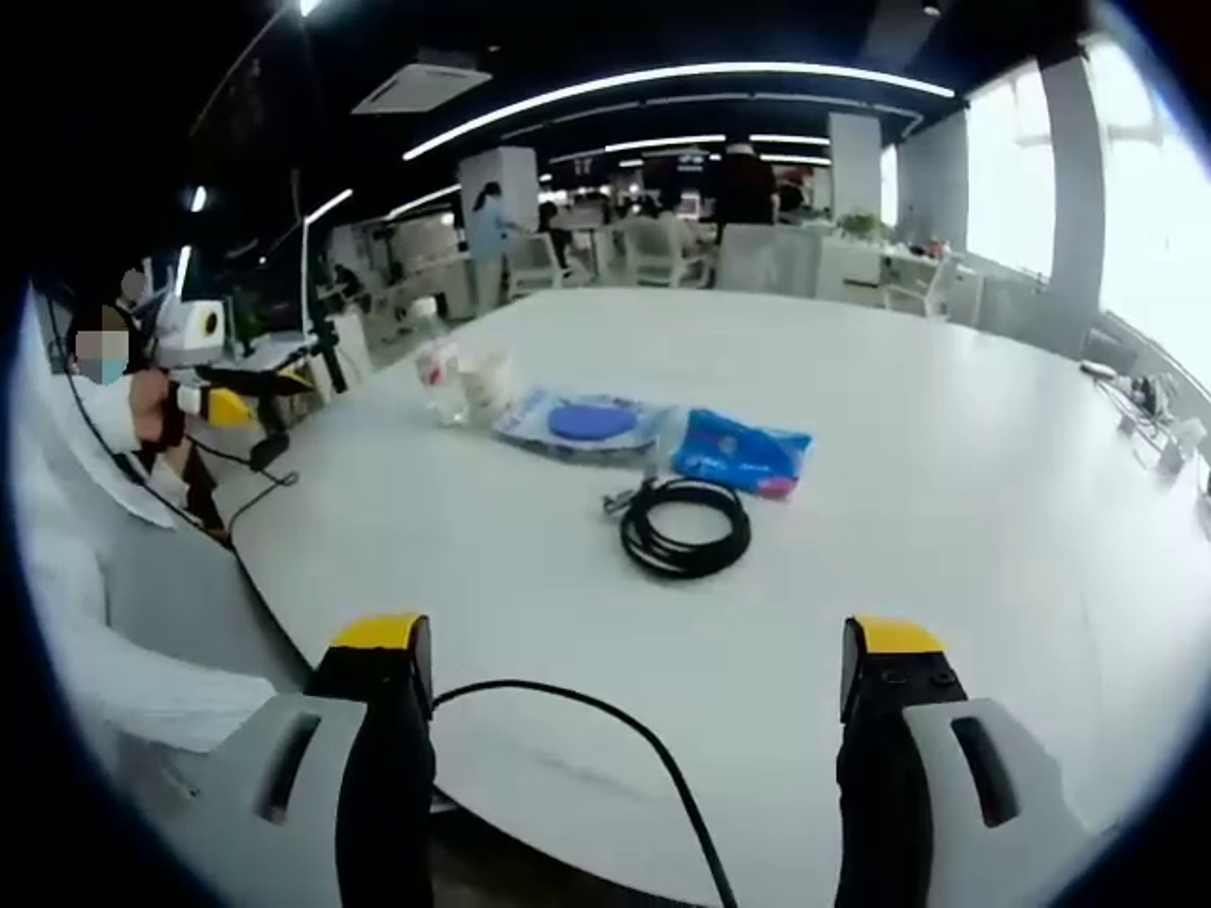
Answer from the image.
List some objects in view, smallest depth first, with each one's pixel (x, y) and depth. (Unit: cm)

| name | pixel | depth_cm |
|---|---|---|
| coiled black cable | [659, 555] | 30.1 |
| blue plastic package | [714, 447] | 40.8 |
| blue plastic package | [596, 430] | 45.1 |
| blue round object | [572, 422] | 47.4 |
| beige cup | [489, 383] | 47.5 |
| clear plastic bottle | [436, 360] | 47.6 |
| white chair | [784, 260] | 147.1 |
| white chair | [931, 303] | 193.2 |
| green potted plant | [861, 226] | 270.8 |
| white chair | [653, 258] | 290.3 |
| white chair | [532, 263] | 298.5 |

